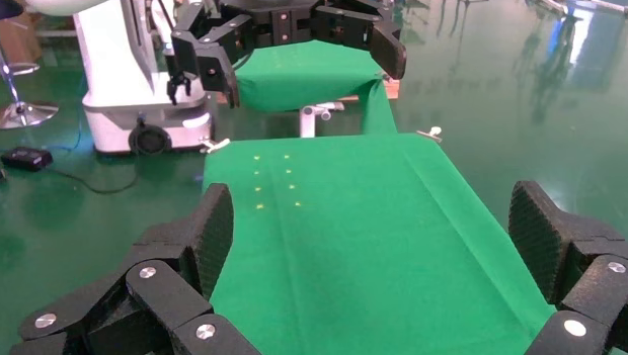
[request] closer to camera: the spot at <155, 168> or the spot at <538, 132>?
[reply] the spot at <155, 168>
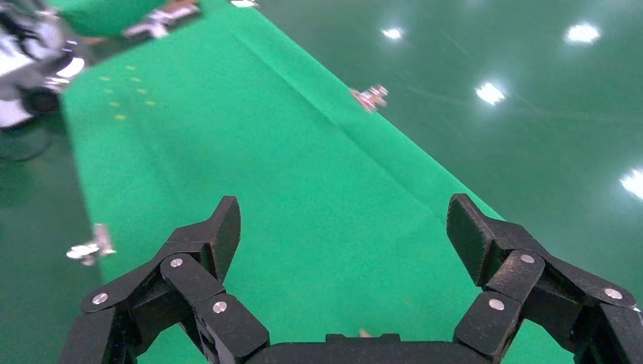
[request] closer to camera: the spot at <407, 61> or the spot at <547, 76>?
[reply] the spot at <547, 76>
